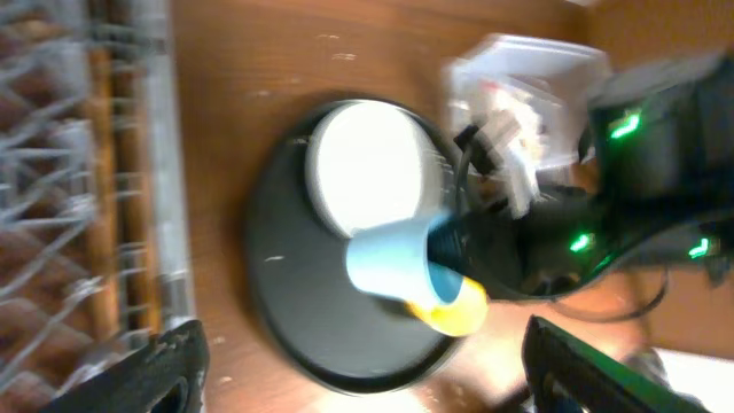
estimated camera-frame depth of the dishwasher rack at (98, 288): 11.9 inches.
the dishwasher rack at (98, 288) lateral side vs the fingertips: Left.
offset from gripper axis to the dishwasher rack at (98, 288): 8.7 inches to the left; 4.7 inches down.
